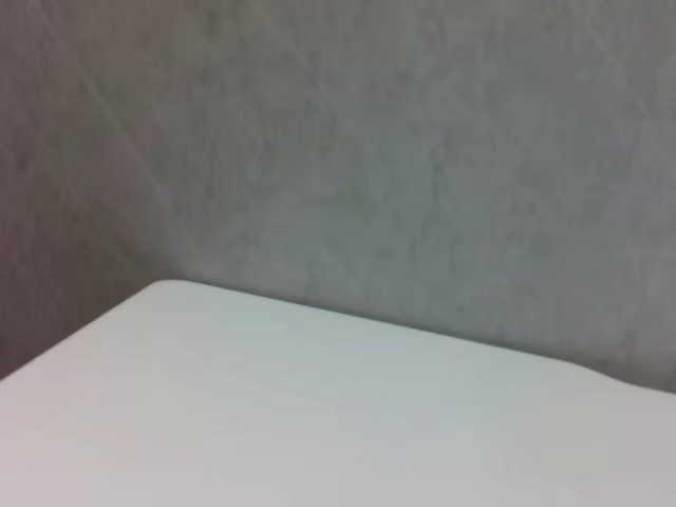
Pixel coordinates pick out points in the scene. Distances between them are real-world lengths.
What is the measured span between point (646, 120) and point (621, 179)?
0.046 meters

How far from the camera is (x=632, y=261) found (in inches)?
20.74

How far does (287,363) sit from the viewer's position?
0.465 m

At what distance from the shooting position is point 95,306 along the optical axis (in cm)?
61.9

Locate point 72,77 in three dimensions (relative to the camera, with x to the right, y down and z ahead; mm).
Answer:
(-222, -154, 559)

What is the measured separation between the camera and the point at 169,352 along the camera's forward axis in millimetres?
455

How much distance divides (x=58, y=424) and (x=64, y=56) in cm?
33.7

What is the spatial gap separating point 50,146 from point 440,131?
34.4 cm

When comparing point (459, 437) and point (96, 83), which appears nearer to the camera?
point (459, 437)

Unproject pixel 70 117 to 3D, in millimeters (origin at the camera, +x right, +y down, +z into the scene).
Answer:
(-228, -122, 569)

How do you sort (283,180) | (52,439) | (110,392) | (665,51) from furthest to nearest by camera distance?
(283,180)
(665,51)
(110,392)
(52,439)

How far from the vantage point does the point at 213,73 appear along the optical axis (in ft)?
1.758

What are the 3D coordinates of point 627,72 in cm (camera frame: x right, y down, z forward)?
(22.0, -13.7, 48.3)

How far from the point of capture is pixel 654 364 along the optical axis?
0.551 meters

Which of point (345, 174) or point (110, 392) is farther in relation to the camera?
point (345, 174)

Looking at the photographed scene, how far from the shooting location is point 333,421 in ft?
1.306

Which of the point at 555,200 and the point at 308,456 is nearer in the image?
the point at 308,456

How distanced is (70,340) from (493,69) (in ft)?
1.216

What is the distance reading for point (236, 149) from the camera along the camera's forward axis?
0.552m

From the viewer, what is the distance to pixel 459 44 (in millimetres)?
496

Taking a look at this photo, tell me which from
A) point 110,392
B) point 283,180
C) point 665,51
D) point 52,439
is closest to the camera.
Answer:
point 52,439

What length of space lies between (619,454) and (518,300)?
162 millimetres

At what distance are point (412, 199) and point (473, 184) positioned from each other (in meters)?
0.051
